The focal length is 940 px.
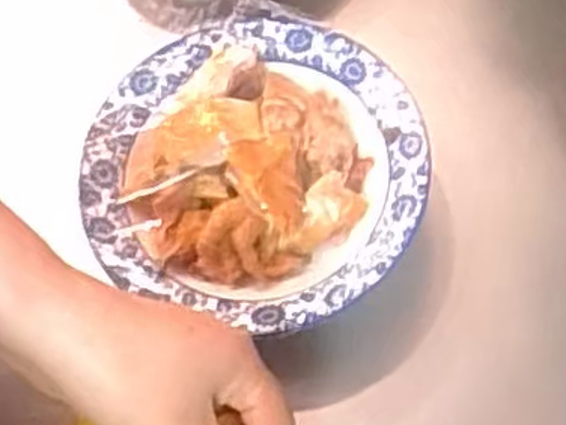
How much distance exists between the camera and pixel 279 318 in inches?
17.24

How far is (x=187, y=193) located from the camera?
0.47m

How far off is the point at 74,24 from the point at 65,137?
0.09 metres

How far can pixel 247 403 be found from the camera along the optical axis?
383 mm

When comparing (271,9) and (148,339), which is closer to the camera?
(148,339)

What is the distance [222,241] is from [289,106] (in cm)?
7.7

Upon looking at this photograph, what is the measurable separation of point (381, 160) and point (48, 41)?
13.94 inches

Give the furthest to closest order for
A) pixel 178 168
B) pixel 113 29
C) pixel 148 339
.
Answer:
pixel 113 29, pixel 178 168, pixel 148 339

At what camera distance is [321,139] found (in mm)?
465

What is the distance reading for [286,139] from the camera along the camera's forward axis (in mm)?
462

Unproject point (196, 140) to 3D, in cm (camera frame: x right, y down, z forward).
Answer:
(-4.1, -3.5, 45.5)

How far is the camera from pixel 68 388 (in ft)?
1.15

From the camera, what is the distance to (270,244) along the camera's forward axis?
0.46 m

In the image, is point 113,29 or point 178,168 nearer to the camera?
point 178,168

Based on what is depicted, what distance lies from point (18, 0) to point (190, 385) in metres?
0.45

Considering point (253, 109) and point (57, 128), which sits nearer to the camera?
point (253, 109)

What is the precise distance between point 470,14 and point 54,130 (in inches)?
14.02

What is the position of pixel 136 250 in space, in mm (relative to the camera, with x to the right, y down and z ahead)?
(-70, 18, 462)

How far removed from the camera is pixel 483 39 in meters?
0.54

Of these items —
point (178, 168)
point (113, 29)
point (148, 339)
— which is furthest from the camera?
point (113, 29)

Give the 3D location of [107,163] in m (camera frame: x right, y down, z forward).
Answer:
(-0.087, -0.025, 0.478)

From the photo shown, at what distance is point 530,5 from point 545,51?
0.108ft

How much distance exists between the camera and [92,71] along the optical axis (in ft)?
2.40
